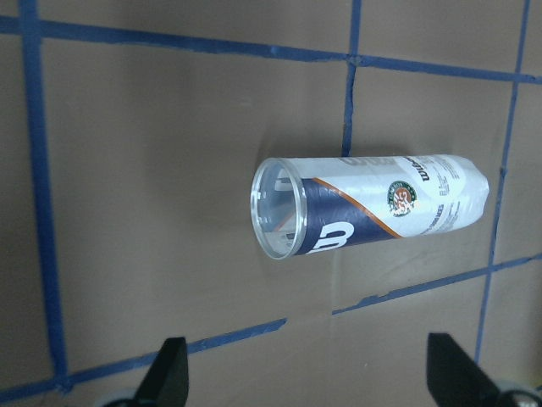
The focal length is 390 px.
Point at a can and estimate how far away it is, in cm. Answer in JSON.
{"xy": [313, 205], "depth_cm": 26.6}
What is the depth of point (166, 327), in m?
0.32
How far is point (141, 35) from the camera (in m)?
0.27
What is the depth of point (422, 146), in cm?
40.8
